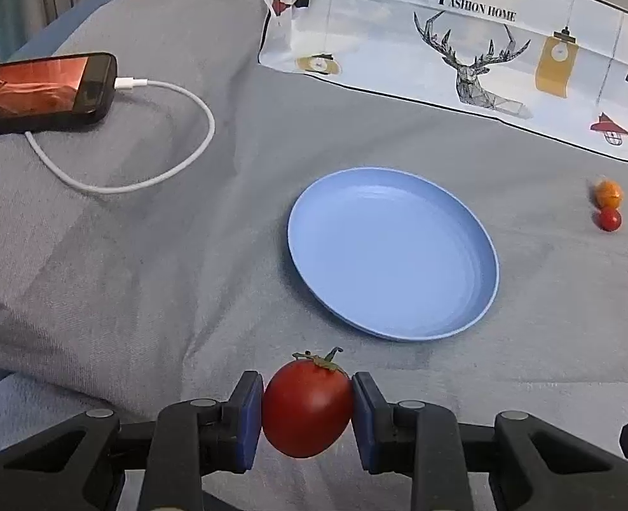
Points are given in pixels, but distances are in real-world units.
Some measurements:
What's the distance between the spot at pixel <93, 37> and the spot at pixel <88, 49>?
1.9 centimetres
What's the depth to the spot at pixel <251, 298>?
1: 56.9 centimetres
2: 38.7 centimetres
2
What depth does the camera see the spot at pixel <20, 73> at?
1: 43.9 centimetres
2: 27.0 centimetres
2
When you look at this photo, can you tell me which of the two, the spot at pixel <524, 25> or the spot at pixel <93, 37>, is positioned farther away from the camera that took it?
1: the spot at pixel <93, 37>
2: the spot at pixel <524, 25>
2
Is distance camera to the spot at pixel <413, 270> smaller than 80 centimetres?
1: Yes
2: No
1
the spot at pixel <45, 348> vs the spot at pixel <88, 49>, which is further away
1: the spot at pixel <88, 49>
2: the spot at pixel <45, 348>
1
